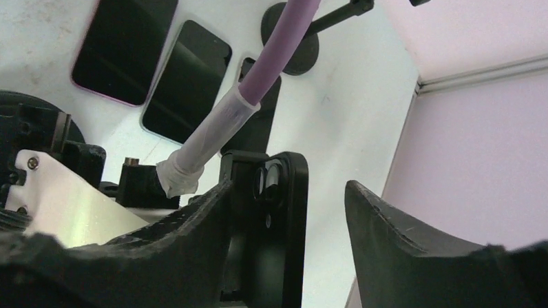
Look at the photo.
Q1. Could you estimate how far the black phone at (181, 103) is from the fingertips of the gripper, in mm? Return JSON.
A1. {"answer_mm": 245}

